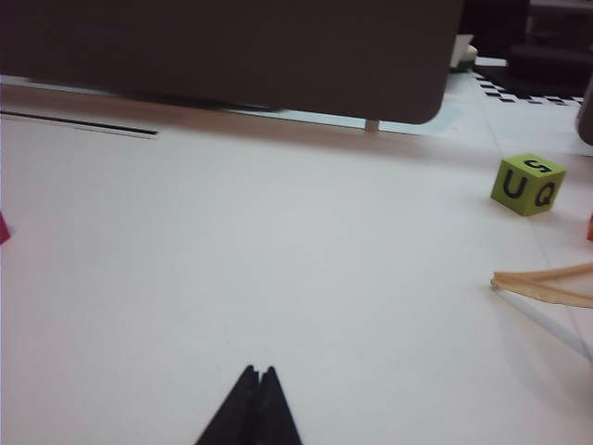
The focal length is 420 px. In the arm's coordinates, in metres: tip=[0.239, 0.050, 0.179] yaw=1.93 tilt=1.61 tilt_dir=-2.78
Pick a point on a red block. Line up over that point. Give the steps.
Red block: at (5, 235)
Spot straight below the gripper: below the image
Offset right in the image ≈ -0.271 m
Offset up in the image ≈ 0.276 m
Image right, in the arm's axes = (cos(yaw), sin(yaw)) = (cos(1.93), sin(1.93)) = (-0.352, 0.936)
Image up, in the arm's axes = (-sin(yaw), cos(yaw)) = (-0.936, -0.352)
Move = offset right * image right + offset up * image up = -0.271 * (-0.352, 0.936) + 0.276 * (-0.936, -0.352) = (-0.163, -0.351) m
New position = tip + move = (0.239, 0.050) + (-0.163, -0.351) = (0.076, -0.301) m
Distance to move = sqrt((-0.163)^2 + (-0.351)^2) = 0.387 m
Lined up before moving (within 0.02 m)? 0.387 >= 0.02, so no
